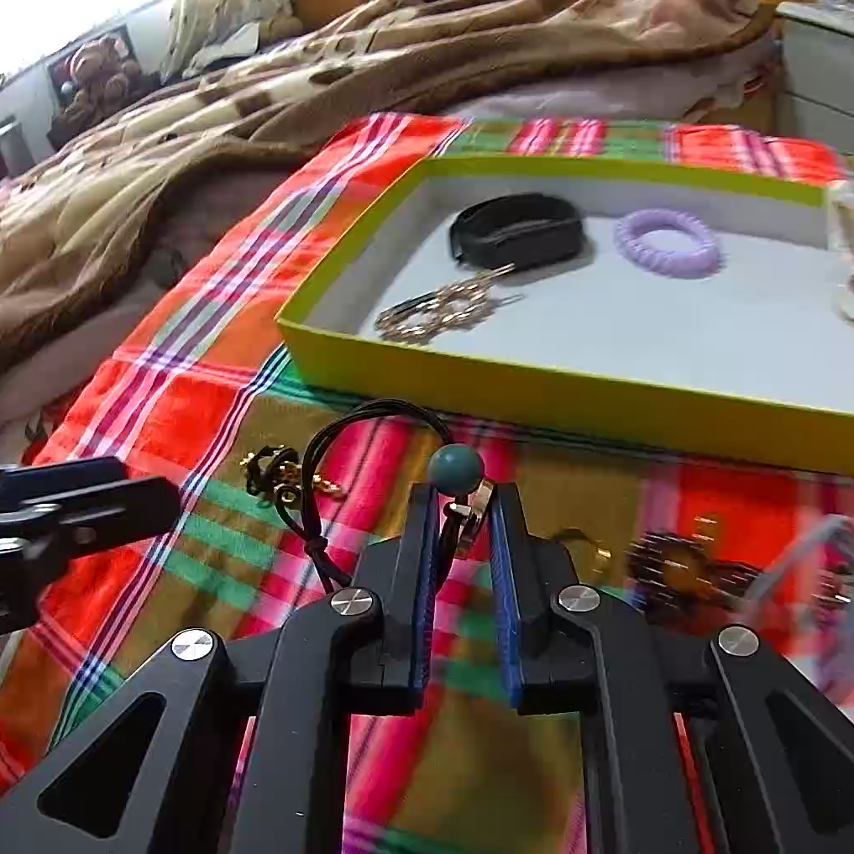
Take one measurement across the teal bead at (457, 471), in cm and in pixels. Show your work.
Real size ≈ 1.3 cm
Edge pixels: (436, 450), (475, 489)
Size in pixels = √((475 - 436)² + (489 - 450)²) = 55 px
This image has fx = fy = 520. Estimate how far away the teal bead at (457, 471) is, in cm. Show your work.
Distance = focal length × real size / size in pixels = 520 × 1.3 / 55 = 12.3 cm
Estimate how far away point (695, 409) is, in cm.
13.6
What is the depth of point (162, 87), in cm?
166.6
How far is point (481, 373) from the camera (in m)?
0.158
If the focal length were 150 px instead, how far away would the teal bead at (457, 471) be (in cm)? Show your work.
Distance = focal length × real size / size in pixels = 150 × 1.3 / 55 = 3.5 cm
